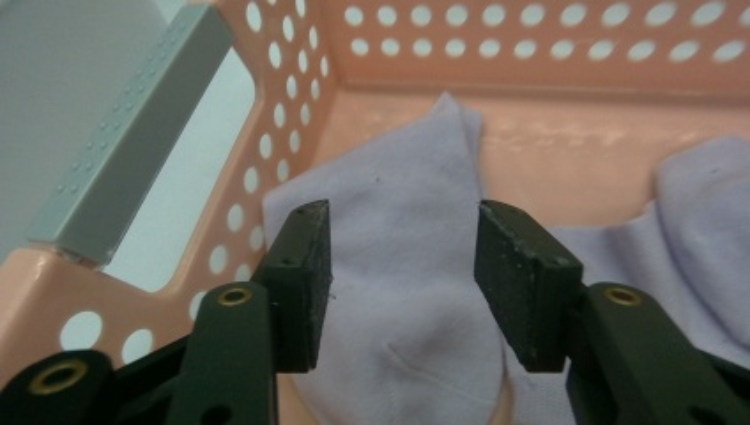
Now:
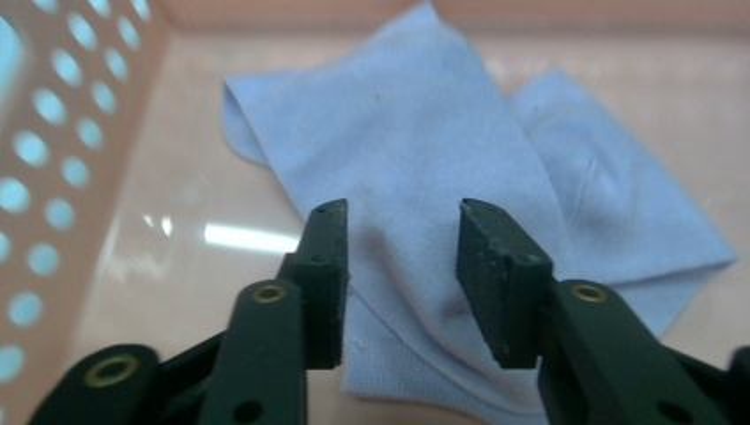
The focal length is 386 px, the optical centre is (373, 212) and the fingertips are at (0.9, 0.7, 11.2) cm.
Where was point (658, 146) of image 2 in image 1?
out of view
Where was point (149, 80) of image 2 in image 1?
[321, 127]
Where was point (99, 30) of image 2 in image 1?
[301, 90]
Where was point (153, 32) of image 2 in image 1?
[327, 89]
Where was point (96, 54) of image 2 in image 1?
[296, 106]
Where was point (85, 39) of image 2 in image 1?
[292, 95]
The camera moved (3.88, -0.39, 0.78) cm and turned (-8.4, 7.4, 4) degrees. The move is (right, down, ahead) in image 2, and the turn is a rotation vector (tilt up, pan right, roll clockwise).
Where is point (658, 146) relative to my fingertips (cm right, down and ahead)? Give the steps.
In image 1: out of view, so can't triangulate
Estimated depth ≈ 13.7 cm
Right of the camera = (x - centre x) · depth / focal length = (658 - 373) · 13.7 / 386 = 10.1 cm
Down from the camera = (y - centre y) · depth / focal length = (146 - 212) · 13.7 / 386 = -2.3 cm
From the fingertips = (right, down, depth) - fingertips = (10.1, -2.3, 13.7) - (0.9, 0.7, 11.2) = (9.2, -3.0, 2.5) cm
Between the fingers? no
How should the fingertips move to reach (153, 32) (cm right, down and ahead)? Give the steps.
In image 1: (327, 89)
Lens distortion: small
With the camera's turn undone = (327, 89) rotated by (8.4, -7.4, -4) degrees = (259, 25)
Shift in x = 259 - 153 = 106 px
Pixels from centre = 259 - 373 = -114 px
Depth = (focal length · move right - pixels from centre · move ahead) / shift = (386 · 3.88 - (-114) · 0.78) / 106 = (1497.68 - (-88.92)) / 106 = 1586.6 / 106 = 15.0 cm
Right of the camera ≈ -8.7 cm
Down from the camera ≈ -7.1 cm
From the fingertips = (right, down, depth) - fingertips = (-8.7, -7.1, 15.0) - (0.9, 0.7, 11.2) = (-9.6, -7.8, 3.8) cm
Between the fingers? no
